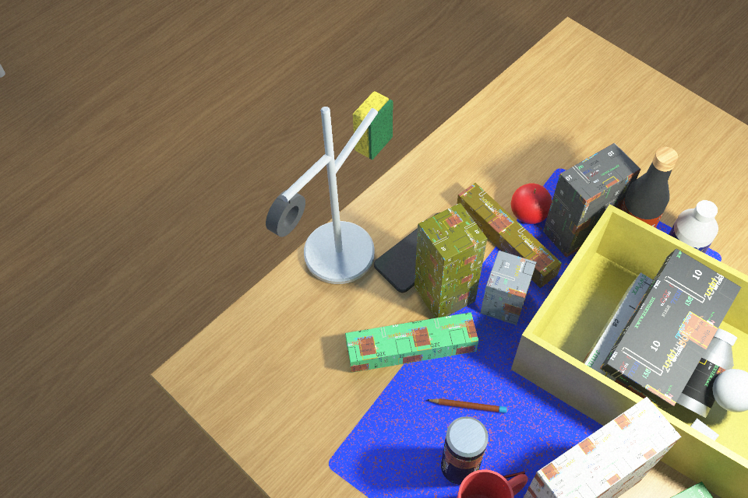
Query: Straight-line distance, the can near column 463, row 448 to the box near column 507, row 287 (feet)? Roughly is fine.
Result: 1 ft
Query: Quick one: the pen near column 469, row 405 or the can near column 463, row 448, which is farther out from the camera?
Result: the pen
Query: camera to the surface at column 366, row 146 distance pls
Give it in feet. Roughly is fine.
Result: 4 ft
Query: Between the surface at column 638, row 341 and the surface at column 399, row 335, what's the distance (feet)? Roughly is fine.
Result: 1 ft
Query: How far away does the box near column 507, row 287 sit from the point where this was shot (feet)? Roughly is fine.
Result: 4 ft
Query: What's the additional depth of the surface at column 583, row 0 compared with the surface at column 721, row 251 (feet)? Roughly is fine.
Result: 4 ft
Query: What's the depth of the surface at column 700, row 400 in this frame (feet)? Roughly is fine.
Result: 4 ft
